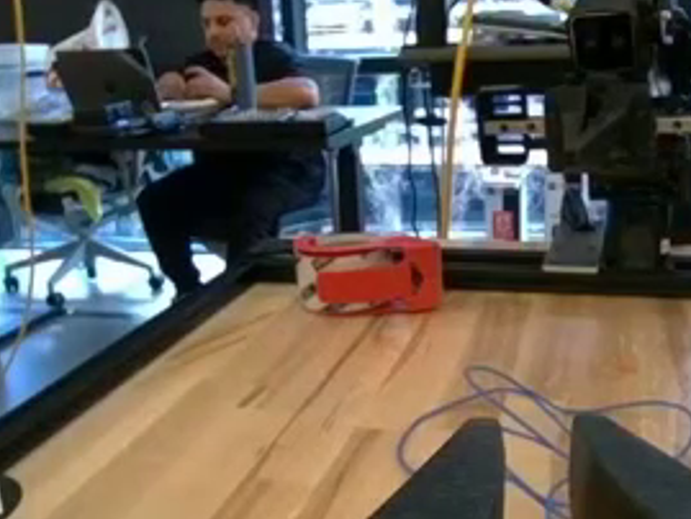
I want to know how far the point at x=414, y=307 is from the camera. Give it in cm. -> 71.7cm
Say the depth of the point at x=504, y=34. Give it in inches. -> 46.9in
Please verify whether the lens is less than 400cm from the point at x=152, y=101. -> yes
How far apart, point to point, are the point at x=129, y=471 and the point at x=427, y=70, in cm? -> 88.0cm
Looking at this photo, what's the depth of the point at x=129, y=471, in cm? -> 49.1cm
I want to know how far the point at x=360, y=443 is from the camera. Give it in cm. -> 50.2cm
